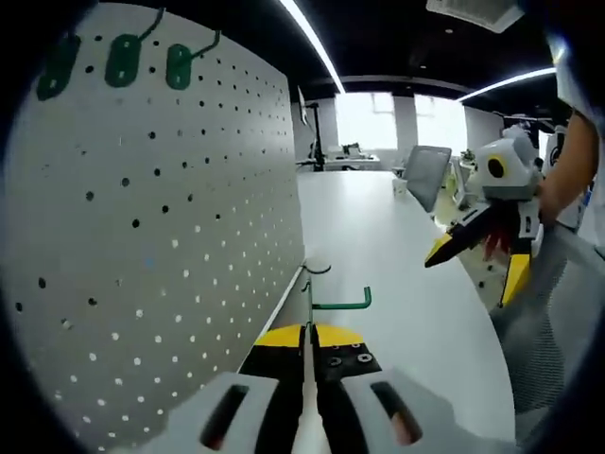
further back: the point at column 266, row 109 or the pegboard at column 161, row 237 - The point at column 266, row 109
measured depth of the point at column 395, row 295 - 29.9 centimeters
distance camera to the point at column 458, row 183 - 181.6 centimeters
